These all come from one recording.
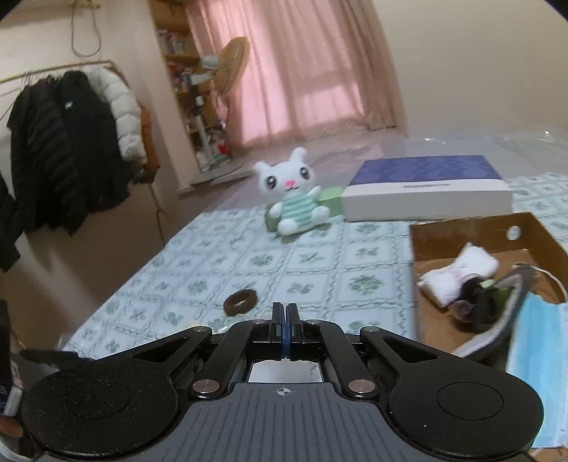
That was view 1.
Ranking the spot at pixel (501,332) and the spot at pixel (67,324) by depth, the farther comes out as the spot at pixel (67,324).
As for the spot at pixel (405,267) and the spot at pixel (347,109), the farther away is the spot at pixel (347,109).
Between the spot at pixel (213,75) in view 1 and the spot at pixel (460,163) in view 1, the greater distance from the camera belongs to the spot at pixel (213,75) in view 1.
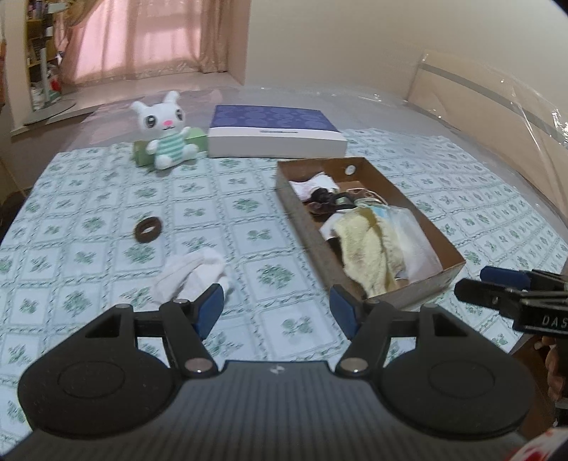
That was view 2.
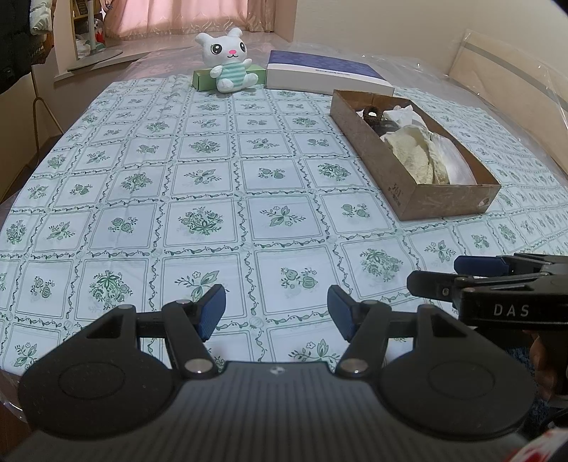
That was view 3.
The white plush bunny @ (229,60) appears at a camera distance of 54.7 cm.
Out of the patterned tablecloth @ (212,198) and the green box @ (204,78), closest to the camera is the patterned tablecloth.
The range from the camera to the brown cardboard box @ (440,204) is 33.1 cm.
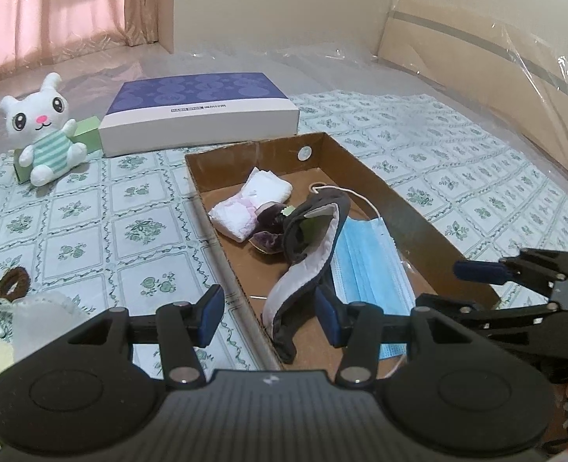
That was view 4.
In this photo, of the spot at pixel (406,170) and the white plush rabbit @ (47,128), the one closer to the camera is the white plush rabbit @ (47,128).
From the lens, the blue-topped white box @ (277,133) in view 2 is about 63.9 cm away.
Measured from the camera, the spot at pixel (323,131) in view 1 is 193.1 cm away.
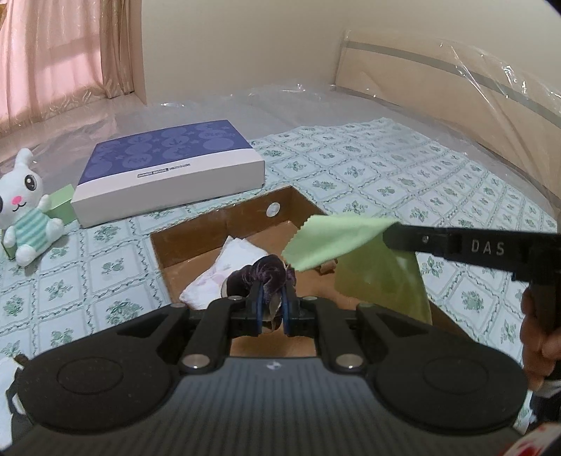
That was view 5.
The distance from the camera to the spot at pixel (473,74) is 83.1 cm.
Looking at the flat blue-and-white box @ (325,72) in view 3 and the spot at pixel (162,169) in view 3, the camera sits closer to the spot at pixel (162,169) in view 3.
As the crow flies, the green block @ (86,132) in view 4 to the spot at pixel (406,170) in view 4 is 58.3 cm.
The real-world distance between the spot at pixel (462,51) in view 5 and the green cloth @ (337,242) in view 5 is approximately 140.8 cm.
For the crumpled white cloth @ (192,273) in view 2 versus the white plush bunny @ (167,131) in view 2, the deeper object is the white plush bunny.
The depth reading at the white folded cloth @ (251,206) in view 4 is 34.7 cm.
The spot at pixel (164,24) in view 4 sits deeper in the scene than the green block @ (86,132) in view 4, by 73.2 cm.
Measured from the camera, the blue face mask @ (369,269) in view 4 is 30.8 cm away.
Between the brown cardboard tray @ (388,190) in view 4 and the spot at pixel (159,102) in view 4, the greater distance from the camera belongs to the spot at pixel (159,102) in view 4.
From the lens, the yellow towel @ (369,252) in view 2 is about 36.1 cm away.
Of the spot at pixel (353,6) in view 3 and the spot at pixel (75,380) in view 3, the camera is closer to the spot at pixel (75,380) in view 3.
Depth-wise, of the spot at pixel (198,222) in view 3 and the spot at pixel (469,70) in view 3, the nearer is the spot at pixel (198,222) in view 3.
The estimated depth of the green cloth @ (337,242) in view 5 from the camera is 17.4 cm.
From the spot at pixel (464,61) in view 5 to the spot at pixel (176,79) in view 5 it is 142.2 cm.
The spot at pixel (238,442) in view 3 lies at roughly 3.6 cm from the camera.
